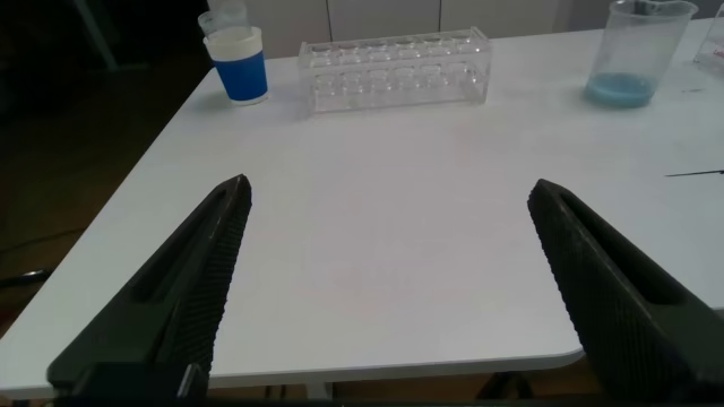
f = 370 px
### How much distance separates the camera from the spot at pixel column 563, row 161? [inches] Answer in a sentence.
The distance between the lens and the spot at pixel column 563, row 161 is 14.6 in.

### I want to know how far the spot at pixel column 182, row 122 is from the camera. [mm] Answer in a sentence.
The camera sees the spot at pixel column 182, row 122 at a depth of 508 mm.

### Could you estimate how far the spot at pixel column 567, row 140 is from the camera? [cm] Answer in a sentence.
The distance from the camera to the spot at pixel column 567, row 140 is 39.7 cm.

